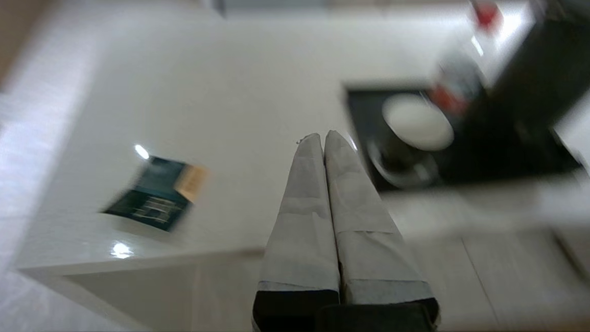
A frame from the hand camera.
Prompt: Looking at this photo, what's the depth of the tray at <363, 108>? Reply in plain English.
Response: That's 63.7 cm.

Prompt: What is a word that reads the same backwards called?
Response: A palindrome

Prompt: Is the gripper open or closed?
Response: The gripper looks closed, with its two fingers together.

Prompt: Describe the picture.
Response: A blurry view past two grey gripper fingers shows a shiny white tabletop with a small dark green packet on the left and a black tray on the right holding a cup on a saucer, a bottle with a red cap and a dark object.

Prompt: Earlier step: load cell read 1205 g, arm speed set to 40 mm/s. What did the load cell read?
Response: The load cell read 1205 g.

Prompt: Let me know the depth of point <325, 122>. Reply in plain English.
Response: It's about 61.2 cm away.

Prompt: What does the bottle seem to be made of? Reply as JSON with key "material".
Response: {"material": "clear plastic"}

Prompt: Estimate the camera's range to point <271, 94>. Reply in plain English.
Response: I'd estimate 65.7 cm.

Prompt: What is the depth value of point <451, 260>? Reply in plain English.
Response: Approximately 121.6 cm.

